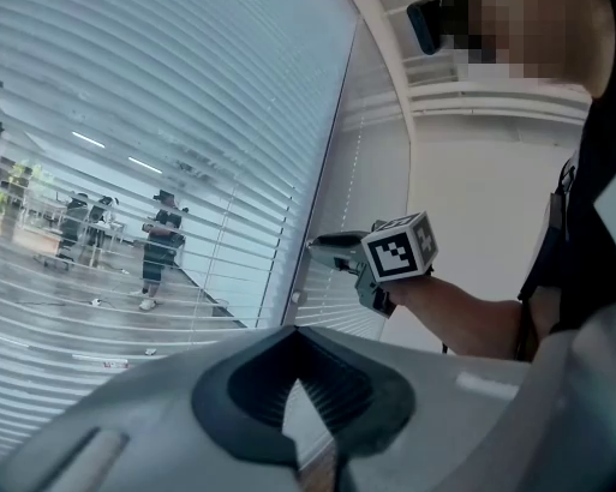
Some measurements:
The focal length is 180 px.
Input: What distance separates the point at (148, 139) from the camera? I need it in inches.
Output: Around 5 inches.
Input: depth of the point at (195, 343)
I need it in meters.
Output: Its depth is about 0.22 meters.
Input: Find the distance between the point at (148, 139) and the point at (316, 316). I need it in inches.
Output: About 19 inches apart.
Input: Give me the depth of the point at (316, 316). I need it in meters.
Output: Close to 0.47 meters.
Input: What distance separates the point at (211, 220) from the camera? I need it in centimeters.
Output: Looks like 23 centimeters.
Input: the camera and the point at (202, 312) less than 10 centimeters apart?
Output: No.
